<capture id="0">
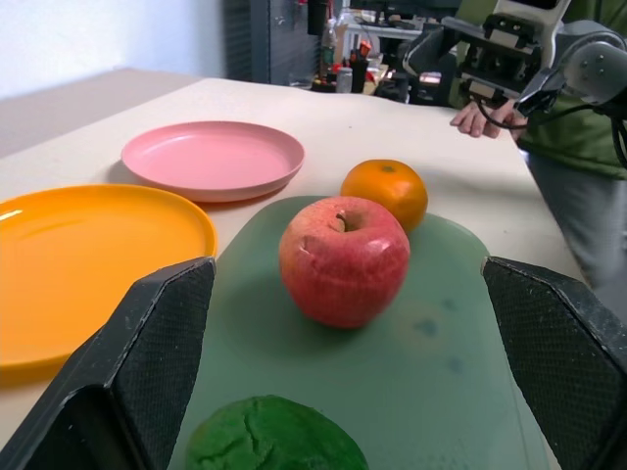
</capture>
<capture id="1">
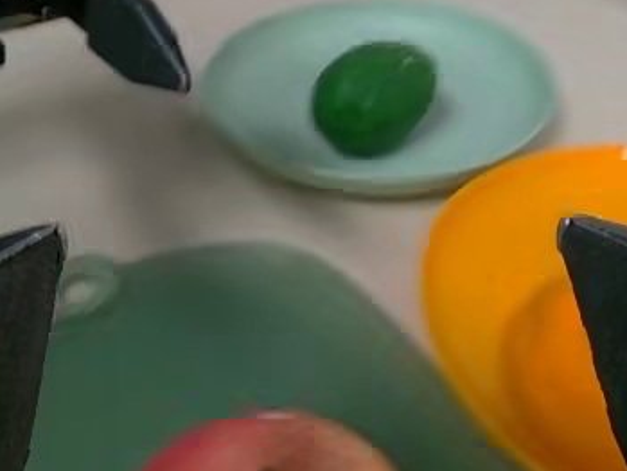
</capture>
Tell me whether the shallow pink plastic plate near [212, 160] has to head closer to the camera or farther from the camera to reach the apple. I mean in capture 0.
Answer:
closer
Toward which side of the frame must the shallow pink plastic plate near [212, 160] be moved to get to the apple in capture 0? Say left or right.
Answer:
right
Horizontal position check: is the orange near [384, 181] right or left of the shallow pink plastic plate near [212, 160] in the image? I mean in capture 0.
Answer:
right
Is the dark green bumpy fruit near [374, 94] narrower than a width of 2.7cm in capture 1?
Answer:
no
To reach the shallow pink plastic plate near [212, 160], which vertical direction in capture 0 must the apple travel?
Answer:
up
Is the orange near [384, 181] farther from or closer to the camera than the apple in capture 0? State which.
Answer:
farther
